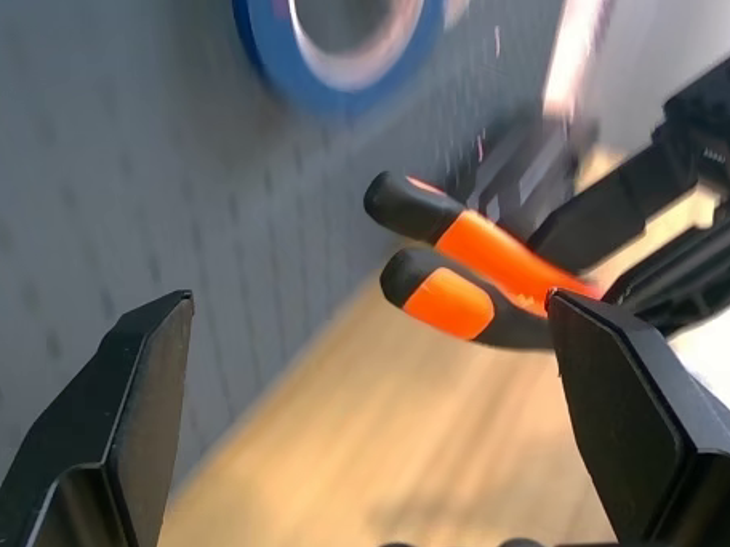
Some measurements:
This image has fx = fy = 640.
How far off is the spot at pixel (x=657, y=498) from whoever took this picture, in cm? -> 8.8 cm
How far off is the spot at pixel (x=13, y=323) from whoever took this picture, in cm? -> 21.0 cm
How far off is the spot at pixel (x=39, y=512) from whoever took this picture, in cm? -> 7.0 cm
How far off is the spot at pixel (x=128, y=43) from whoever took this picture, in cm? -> 21.8 cm
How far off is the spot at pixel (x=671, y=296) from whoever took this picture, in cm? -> 21.8 cm
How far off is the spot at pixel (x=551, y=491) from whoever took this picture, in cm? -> 34.5 cm
